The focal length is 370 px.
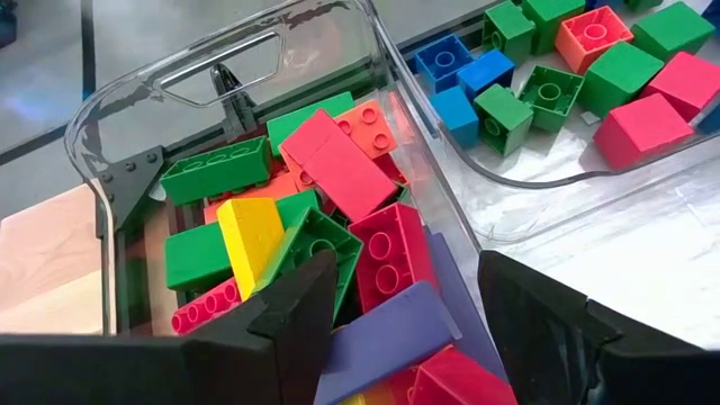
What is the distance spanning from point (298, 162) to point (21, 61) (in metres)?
2.77

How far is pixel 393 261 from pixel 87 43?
253.6 centimetres

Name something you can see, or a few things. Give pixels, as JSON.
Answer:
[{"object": "clear plastic bin", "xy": [225, 68]}]

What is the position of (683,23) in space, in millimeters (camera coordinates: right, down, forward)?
(195, -111, 219)

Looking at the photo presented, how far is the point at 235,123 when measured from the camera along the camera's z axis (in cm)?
27.6

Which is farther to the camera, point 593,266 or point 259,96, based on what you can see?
point 259,96

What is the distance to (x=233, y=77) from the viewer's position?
0.30 metres

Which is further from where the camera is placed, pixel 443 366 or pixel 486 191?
pixel 486 191

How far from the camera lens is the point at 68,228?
31.1 centimetres

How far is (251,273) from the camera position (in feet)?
0.53

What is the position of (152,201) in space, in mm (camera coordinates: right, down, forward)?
(-166, -3, 285)

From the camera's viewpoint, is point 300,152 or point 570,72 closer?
point 300,152

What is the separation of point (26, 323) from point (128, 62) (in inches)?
78.10

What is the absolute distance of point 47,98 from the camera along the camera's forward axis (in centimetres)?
186.6

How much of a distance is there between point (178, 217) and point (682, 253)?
0.33 metres

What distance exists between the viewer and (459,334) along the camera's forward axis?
137 millimetres

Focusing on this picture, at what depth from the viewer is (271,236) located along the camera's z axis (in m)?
0.18

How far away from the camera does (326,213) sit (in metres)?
0.21
